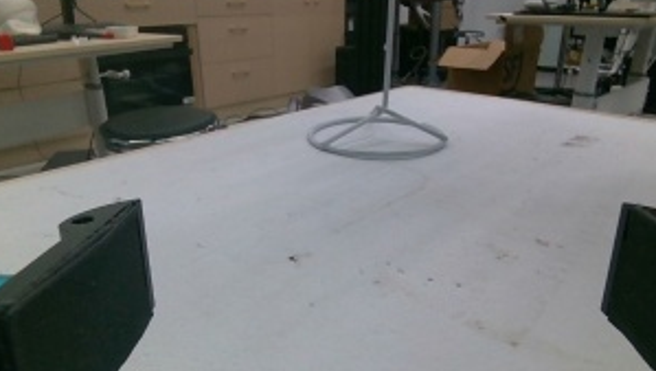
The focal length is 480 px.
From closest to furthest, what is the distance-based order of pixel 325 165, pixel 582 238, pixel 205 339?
pixel 205 339, pixel 582 238, pixel 325 165

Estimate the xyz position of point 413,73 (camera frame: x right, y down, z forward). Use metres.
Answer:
(0.669, -0.872, 3.724)

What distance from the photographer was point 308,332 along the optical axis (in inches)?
8.06

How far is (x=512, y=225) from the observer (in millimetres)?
301

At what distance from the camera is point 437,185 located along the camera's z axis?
36.2 centimetres

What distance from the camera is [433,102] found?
638 millimetres

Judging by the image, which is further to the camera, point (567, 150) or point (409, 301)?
point (567, 150)

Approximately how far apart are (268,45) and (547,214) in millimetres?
3027

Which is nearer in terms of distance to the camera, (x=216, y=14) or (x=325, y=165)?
(x=325, y=165)

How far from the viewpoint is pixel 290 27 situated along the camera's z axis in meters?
3.227

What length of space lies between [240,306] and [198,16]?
2.788 m

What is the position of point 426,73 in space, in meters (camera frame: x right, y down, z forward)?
(0.764, -0.864, 3.688)

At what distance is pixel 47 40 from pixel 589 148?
153.1 centimetres

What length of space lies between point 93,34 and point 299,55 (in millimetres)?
1913

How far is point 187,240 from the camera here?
28.1 centimetres

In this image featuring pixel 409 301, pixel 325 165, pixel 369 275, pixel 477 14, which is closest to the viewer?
pixel 409 301

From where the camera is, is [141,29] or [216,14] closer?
[141,29]

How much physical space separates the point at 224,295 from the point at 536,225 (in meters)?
0.198

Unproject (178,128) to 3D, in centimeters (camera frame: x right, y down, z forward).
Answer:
(-38.7, -14.8, 123.8)

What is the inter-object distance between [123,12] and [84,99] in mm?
790

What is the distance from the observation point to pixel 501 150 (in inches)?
17.46

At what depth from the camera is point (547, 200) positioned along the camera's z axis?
1.102 ft

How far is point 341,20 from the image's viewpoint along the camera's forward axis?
355.4 centimetres
